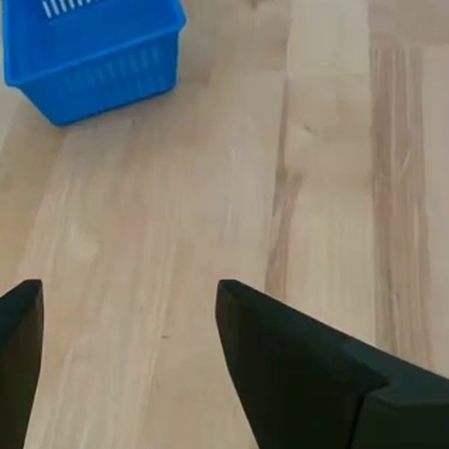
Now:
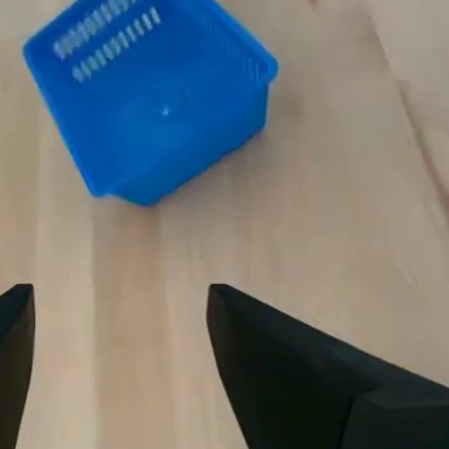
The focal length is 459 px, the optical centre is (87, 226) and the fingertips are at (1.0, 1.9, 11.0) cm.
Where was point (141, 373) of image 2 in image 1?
out of view
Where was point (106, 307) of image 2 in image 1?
out of view
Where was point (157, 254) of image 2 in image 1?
[51, 165]
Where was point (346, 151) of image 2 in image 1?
[227, 121]
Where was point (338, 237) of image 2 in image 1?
[193, 183]
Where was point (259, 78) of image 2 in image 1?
[170, 24]
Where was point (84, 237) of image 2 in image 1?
out of view
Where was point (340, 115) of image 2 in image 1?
[235, 93]
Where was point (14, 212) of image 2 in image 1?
out of view
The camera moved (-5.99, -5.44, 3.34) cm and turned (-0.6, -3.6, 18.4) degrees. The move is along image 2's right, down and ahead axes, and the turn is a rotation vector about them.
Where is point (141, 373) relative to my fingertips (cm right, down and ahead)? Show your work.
Match in image 1: out of view, so can't triangulate
Depth by eye ≈ 25.5 cm
Right of the camera = (x - centre x) · depth / focal length = (141 - 87) · 25.5 / 459 = 3.0 cm
Down from the camera = (y - centre y) · depth / focal length = (373 - 226) · 25.5 / 459 = 8.2 cm
From the fingertips = (right, down, depth) - fingertips = (3.0, 8.2, 25.5) - (1.0, 1.9, 11.0) = (2.0, 6.3, 14.5) cm
Would closing now pinch that exact spot? no
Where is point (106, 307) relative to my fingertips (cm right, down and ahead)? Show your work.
Match in image 1: out of view, so can't triangulate
Depth by eye ≈ 28.1 cm
Right of the camera = (x - centre x) · depth / focal length = (106 - 87) · 28.1 / 459 = 1.2 cm
Down from the camera = (y - centre y) · depth / focal length = (307 - 226) · 28.1 / 459 = 5.0 cm
From the fingertips = (right, down, depth) - fingertips = (1.2, 5.0, 28.1) - (1.0, 1.9, 11.0) = (0.2, 3.1, 17.1) cm
Would closing now pinch that exact spot? no
